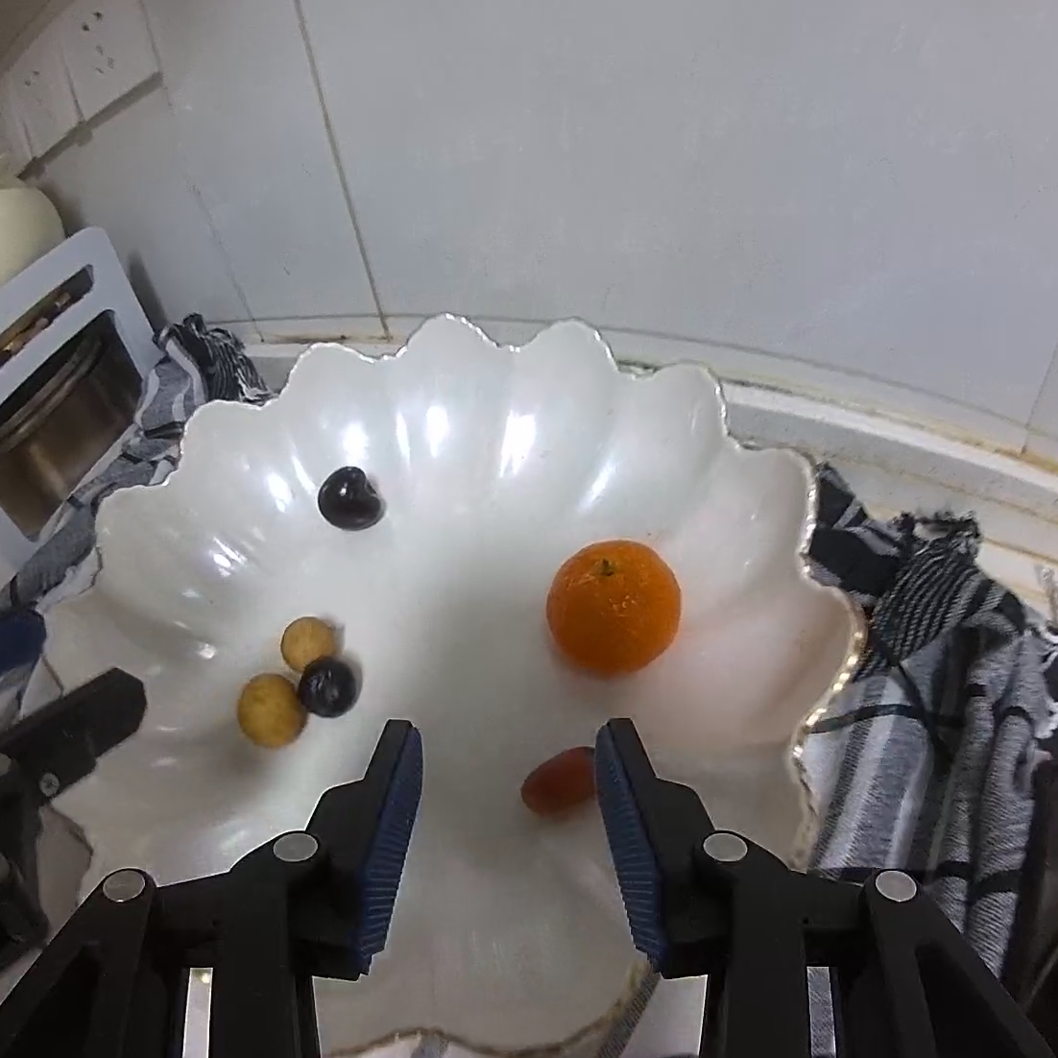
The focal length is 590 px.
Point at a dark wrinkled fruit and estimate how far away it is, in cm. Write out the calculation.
Pixel: (347, 498)
Opposite edges: (330, 474), (366, 528)
Apparent size = √((366 − 330)² + (528 − 474)²) = 65 px
True size ≈ 3.0 cm
Depth = focal length × true size / apparent size = 590 × 3.0 / 65 = 27.2 cm
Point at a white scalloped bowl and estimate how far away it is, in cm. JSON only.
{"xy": [501, 459], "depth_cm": 26.6}
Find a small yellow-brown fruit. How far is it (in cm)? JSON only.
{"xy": [272, 714], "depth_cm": 19.9}
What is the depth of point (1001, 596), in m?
0.158
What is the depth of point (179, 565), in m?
0.233
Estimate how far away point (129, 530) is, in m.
0.220
